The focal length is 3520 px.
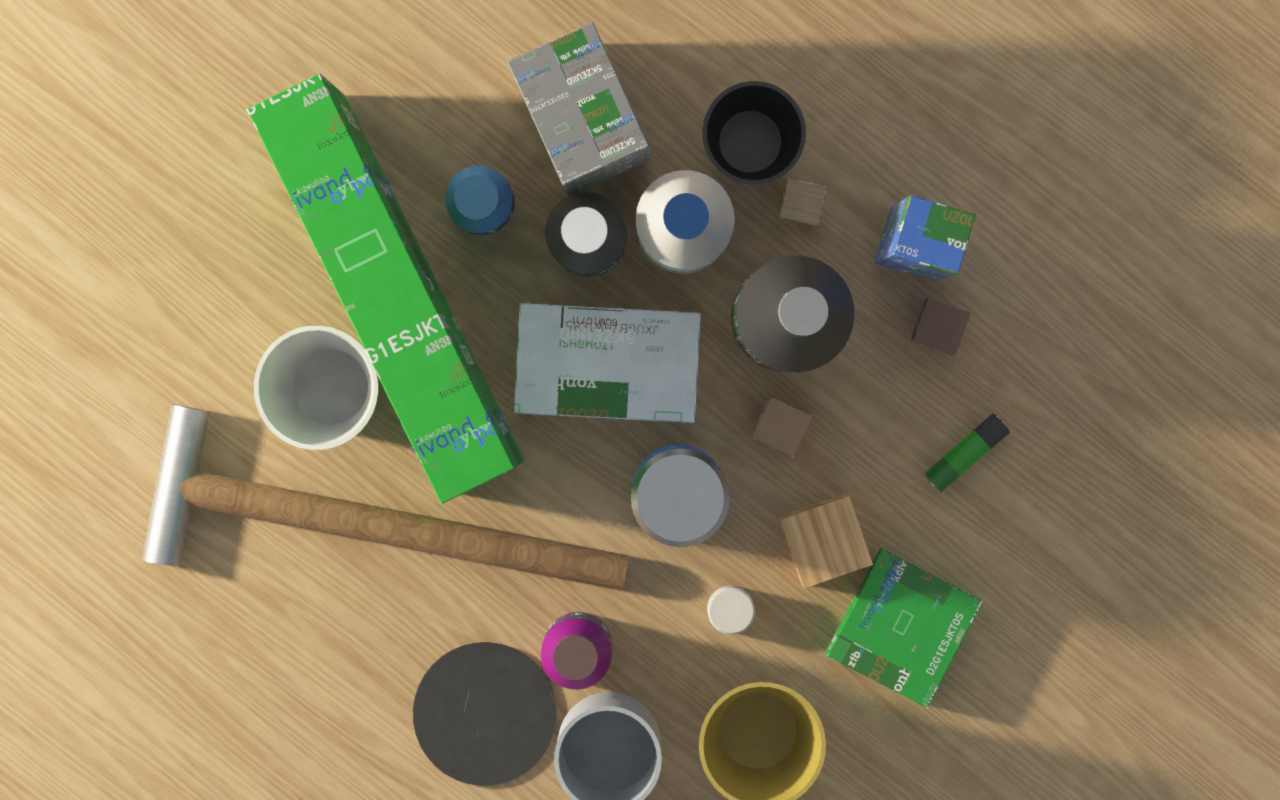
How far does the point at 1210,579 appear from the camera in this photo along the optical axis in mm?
2469

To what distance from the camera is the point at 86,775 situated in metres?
2.47

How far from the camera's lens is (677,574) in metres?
2.47

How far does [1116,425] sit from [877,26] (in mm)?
326

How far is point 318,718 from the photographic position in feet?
8.11

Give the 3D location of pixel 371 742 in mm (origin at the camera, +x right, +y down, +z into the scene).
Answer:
(-189, 240, 2472)

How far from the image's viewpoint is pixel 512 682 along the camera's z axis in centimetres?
246.7

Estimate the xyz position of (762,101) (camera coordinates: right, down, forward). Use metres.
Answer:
(0.084, -0.205, 2.421)

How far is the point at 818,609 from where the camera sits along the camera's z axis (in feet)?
8.11

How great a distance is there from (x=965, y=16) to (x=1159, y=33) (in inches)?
5.37

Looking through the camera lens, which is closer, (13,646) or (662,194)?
(662,194)

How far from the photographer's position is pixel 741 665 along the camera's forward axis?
2.47 meters

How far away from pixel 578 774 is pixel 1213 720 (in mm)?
447

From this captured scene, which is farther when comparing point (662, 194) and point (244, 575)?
point (244, 575)

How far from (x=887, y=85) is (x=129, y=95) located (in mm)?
531

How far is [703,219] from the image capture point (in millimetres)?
2286
